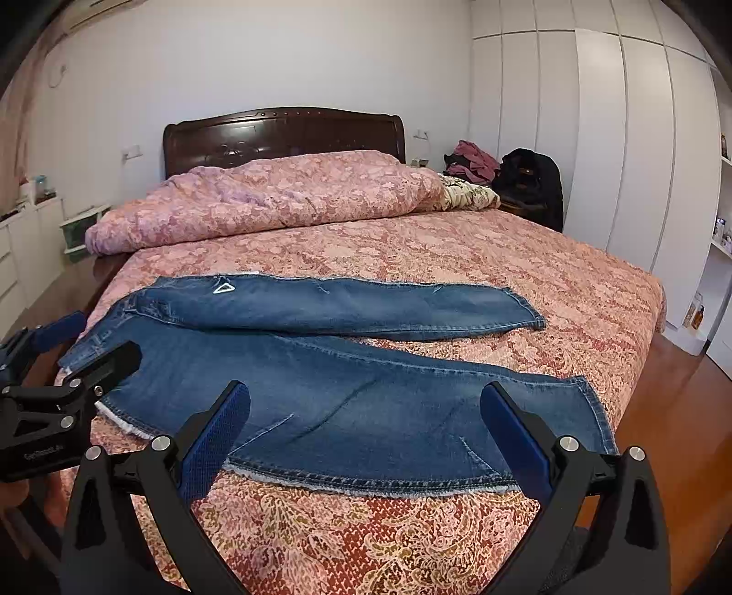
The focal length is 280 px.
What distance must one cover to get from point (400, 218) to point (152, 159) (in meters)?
1.703

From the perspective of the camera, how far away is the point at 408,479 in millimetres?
208

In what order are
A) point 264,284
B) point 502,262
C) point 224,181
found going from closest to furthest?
point 264,284 → point 502,262 → point 224,181

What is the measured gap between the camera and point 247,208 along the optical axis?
844 mm

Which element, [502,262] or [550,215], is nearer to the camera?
[502,262]

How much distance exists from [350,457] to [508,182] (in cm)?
233.0

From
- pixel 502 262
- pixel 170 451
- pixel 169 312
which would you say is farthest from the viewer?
pixel 502 262

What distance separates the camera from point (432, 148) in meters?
2.300

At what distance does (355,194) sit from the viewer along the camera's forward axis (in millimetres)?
1006

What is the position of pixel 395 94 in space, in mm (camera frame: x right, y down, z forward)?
(260, -1788, 1891)

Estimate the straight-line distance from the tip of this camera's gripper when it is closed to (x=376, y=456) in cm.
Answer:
14.4

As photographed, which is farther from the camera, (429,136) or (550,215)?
(429,136)

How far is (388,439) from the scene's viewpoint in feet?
0.820

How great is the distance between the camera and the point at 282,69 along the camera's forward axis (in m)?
1.427

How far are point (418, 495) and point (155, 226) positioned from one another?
1.005 m

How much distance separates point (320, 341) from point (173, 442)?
1.027ft

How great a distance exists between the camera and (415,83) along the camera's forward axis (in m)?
1.900

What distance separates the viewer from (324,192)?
1.014 meters

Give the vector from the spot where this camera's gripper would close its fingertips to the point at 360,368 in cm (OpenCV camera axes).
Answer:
(-0.6, 3.8, 20.9)

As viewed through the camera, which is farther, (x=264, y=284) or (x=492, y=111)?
(x=492, y=111)

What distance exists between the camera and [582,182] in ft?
4.877

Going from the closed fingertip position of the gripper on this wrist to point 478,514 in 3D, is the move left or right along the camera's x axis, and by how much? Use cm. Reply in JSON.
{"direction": "right", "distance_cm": 9.2}

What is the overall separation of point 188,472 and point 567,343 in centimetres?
50.1

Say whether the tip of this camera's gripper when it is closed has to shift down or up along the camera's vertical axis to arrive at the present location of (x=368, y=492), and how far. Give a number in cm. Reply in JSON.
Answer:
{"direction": "down", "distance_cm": 11.7}

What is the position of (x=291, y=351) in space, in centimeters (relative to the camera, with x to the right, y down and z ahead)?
(-9.7, 5.8, 35.9)

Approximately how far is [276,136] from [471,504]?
2070 mm

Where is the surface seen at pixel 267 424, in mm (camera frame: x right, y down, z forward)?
(-99, 121, 259)
